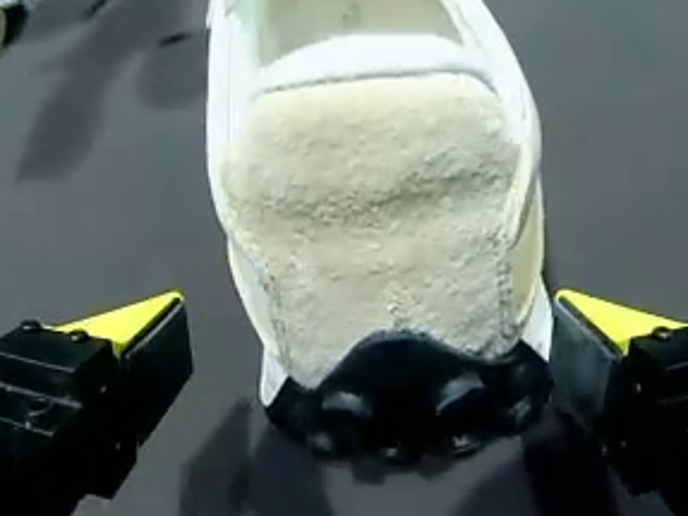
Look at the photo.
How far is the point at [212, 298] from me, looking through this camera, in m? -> 0.195
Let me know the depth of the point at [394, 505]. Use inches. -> 5.5
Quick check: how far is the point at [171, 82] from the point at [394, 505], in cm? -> 26.2
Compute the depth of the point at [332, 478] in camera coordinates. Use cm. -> 14.9
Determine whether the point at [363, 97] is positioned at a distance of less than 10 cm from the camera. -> Yes.
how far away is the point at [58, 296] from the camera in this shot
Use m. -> 0.208
